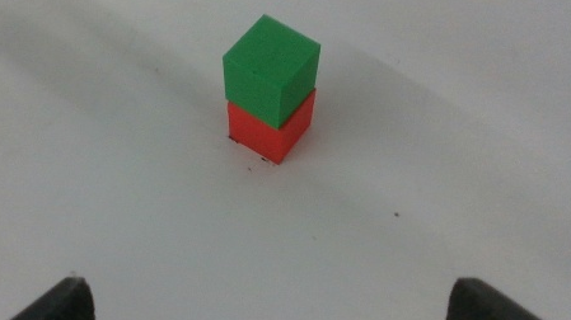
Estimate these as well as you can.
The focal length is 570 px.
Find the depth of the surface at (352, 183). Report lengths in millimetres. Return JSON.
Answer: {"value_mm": 479}
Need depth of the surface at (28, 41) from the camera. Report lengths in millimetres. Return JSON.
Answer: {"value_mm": 525}
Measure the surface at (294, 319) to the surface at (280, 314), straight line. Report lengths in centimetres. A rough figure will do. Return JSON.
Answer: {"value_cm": 1}
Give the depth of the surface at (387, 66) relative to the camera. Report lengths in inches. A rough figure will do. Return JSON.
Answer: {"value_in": 22}
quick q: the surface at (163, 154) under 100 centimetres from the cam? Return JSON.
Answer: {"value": true}
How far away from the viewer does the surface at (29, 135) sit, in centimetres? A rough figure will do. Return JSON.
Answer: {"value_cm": 47}
